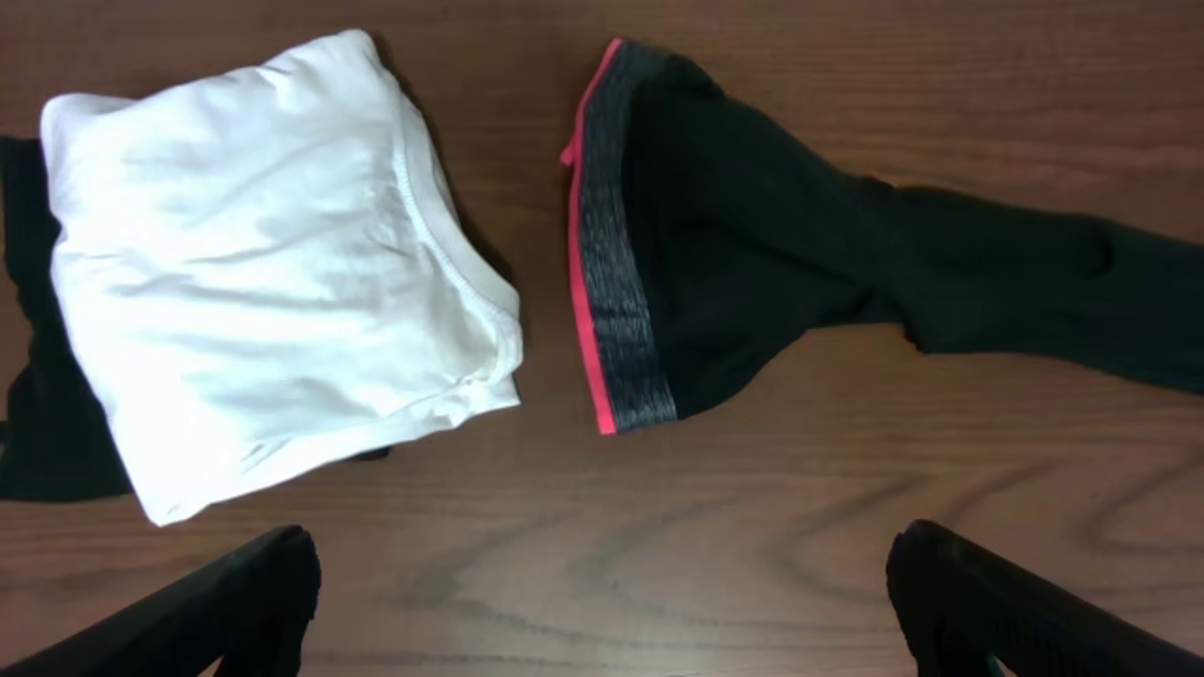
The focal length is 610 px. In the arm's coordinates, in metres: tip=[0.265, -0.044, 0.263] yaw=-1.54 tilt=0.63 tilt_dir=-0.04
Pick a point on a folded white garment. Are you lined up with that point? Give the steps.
Folded white garment: at (264, 283)
Where the gripper would land if lowered vertically: (578, 471)
Error right in the image ~ -0.158 m
Error up in the image ~ 0.093 m
Image right, in the arm's axes = (cos(yaw), sin(yaw)) = (cos(-1.54), sin(-1.54)) = (0.031, -1.000)
Image up, in the arm's axes = (-sin(yaw), cos(yaw)) = (1.000, 0.031)
Move = error right * image right + error up * image up = -0.158 * (0.031, -1.000) + 0.093 * (1.000, 0.031) = (0.088, 0.161) m
Goal = tip + move = (0.265, -0.044) + (0.088, 0.161) = (0.353, 0.117) m
Length of the move = sqrt(0.088**2 + 0.161**2) = 0.183 m
Lined up (within 0.02 m)? 0.183 >= 0.02, so no
